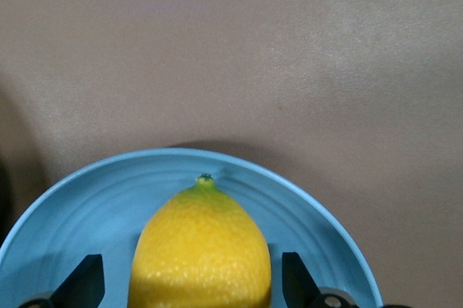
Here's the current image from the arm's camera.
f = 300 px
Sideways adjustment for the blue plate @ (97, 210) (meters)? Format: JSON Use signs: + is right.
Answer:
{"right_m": -0.048}
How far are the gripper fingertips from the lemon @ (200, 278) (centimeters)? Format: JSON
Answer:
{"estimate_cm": 6.0}
